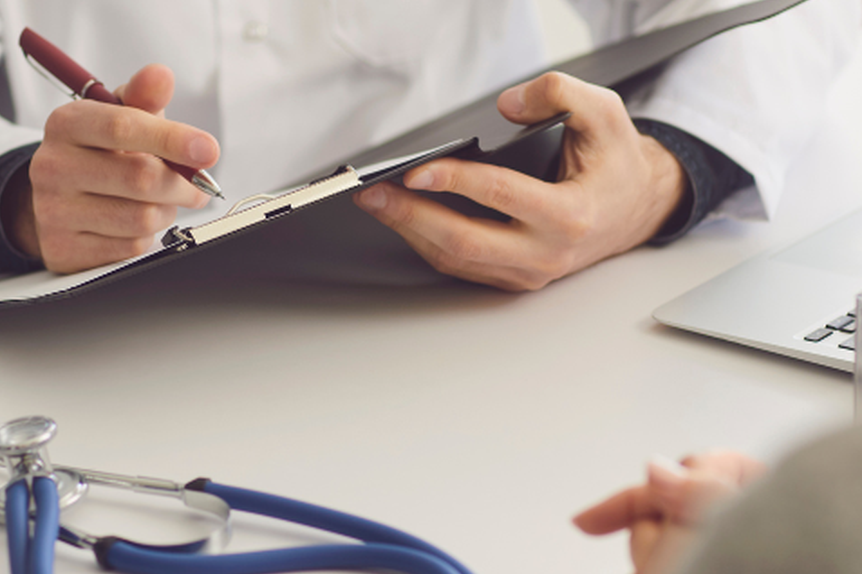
The camera depth at the clipboard is 84.0 cm.
As the crow flies, the spot at (x=537, y=253) to the spot at (x=550, y=291) is 2.4 cm.
distance from the metal clipboard clip near (x=262, y=210) to the clipboard near (x=374, y=163) is roughly 11.0 cm
The depth of the metal clipboard clip is 74.5 cm.
The pen near (x=93, y=91) appears at a camera distance of 87.5 cm.
Of the two, the spot at (x=550, y=291) and the spot at (x=680, y=423), the farther is the spot at (x=550, y=291).
The spot at (x=427, y=340) lies at roughly 80.3 cm from the camera.
In this image, the depth of the spot at (x=537, y=253) is roughly 83.5 cm.
